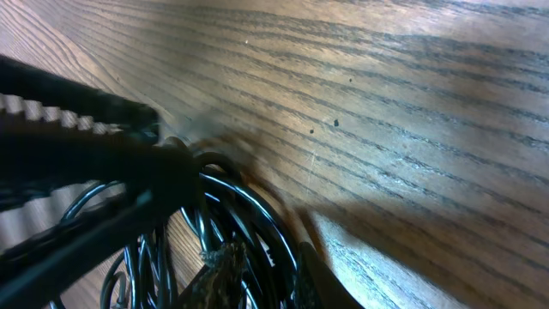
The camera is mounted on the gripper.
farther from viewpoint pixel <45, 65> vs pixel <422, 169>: pixel <45, 65>
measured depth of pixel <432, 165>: 88 millimetres
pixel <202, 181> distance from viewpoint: 128 millimetres
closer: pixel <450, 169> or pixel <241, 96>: pixel <450, 169>
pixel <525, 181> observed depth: 76 millimetres
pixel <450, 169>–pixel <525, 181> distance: 18 millimetres
